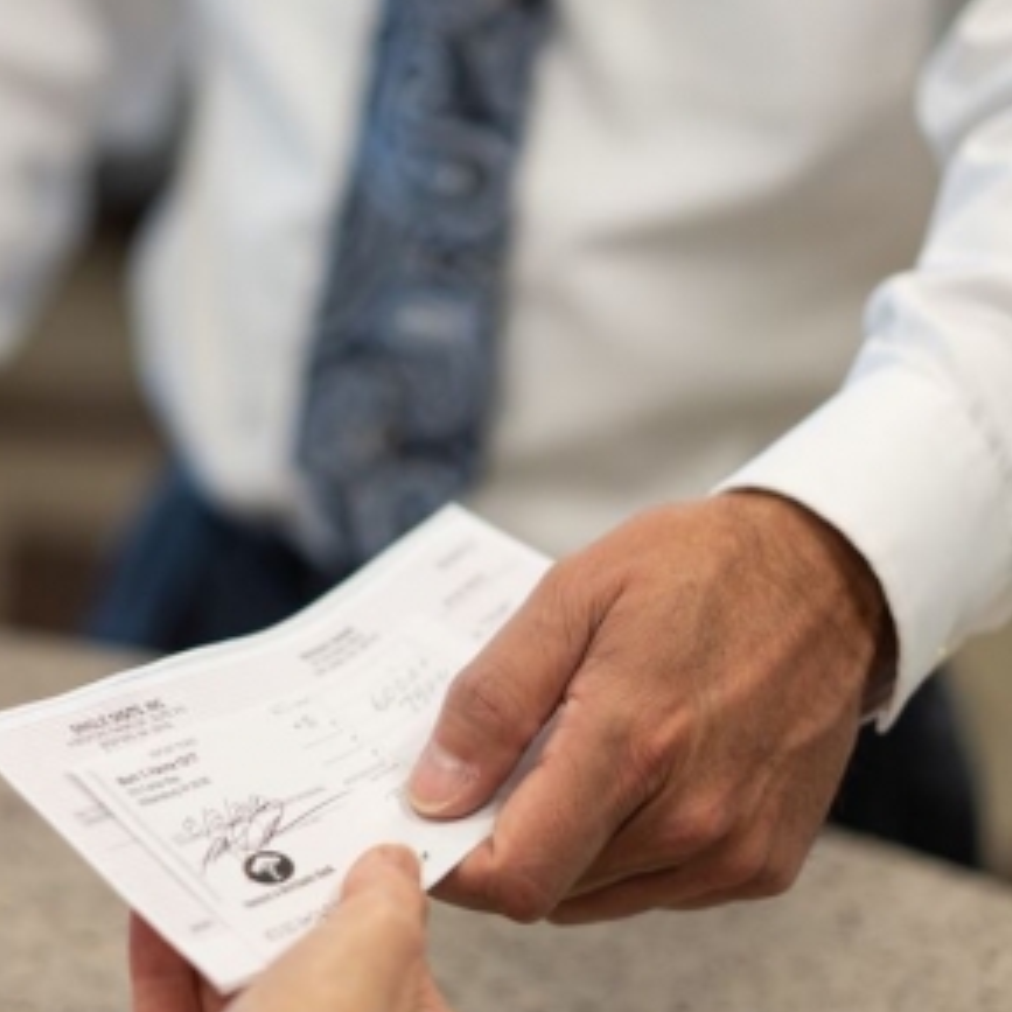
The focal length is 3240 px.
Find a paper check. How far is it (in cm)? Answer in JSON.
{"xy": [271, 747], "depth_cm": 81.5}
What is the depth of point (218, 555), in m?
1.221
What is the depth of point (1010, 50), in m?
0.941
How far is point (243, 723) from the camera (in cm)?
81.8
